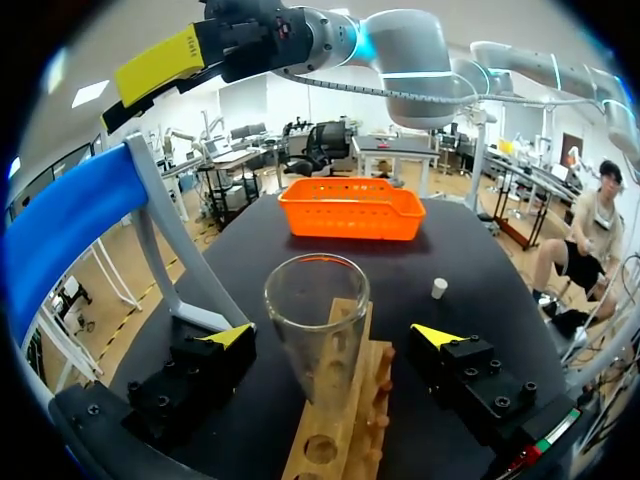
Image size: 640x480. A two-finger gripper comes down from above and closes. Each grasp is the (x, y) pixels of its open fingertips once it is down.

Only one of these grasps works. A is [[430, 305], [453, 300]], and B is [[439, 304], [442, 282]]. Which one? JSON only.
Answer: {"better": "B", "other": "slips"}

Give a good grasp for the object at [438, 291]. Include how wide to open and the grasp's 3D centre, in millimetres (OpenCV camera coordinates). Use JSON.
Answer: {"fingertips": [[425, 287], [449, 297]], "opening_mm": 42, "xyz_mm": [164, 65, 293]}

